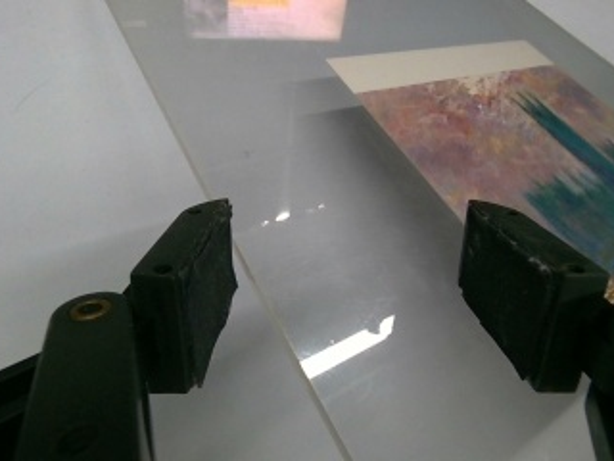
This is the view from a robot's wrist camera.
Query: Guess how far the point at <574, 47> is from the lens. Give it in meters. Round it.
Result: 0.30
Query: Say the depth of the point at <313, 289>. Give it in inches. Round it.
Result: 6
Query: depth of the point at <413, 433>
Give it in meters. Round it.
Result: 0.13
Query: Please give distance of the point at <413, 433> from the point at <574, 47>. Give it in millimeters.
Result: 310
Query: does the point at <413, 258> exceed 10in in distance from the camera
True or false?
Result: False.
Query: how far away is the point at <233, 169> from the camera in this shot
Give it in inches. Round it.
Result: 6
